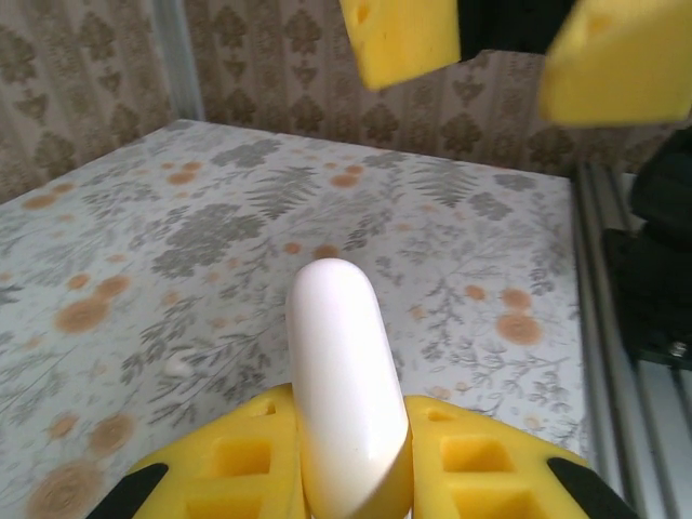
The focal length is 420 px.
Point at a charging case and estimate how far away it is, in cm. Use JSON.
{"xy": [337, 368], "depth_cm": 7.7}
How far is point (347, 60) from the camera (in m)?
0.693
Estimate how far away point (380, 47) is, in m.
0.126
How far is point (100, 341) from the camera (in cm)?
36.3
